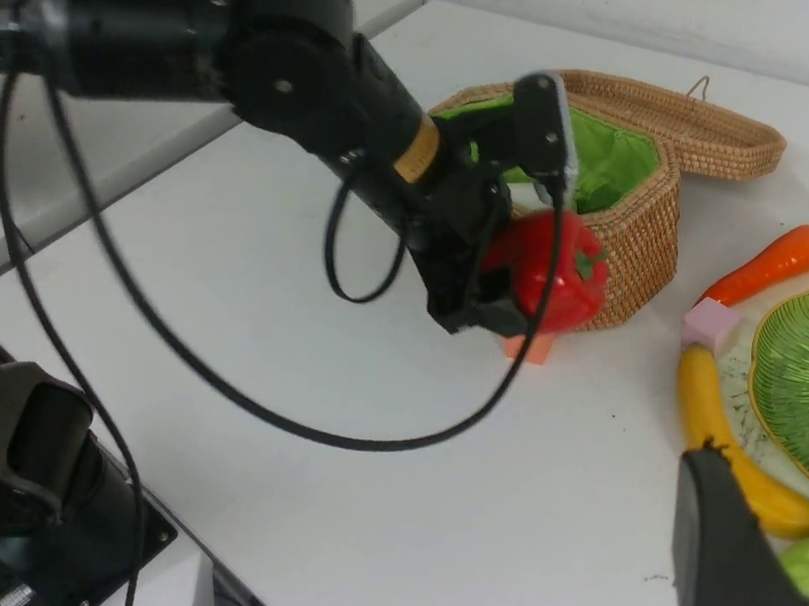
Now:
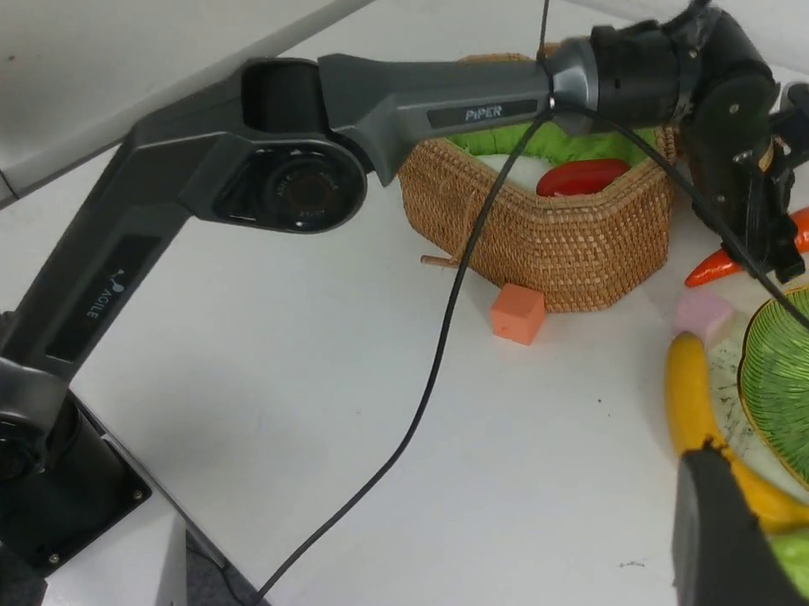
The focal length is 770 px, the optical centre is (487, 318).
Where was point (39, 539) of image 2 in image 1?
[69, 586]
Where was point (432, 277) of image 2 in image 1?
hidden
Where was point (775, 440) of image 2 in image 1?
[790, 445]
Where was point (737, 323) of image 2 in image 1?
[745, 331]
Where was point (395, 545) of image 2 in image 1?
[420, 570]
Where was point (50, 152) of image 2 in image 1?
[63, 206]
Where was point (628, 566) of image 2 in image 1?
[652, 578]
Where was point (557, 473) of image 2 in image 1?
[576, 490]
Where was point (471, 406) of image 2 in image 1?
[487, 429]
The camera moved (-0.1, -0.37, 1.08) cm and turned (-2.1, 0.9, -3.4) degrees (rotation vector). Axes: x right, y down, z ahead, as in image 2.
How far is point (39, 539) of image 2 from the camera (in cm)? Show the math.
Same point in image 1: (69, 586)
Lens distortion: small
Corrected for the turn = (69, 586) rotated by (2.1, -0.9, 3.4) degrees = (44, 532)
Parallax in y = 532 − 539 = -7 px, too small to triangulate
Depth ≈ 55.2 cm
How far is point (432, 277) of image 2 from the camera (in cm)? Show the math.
Same point in image 1: hidden, so can't triangulate
Depth ≈ 74.3 cm
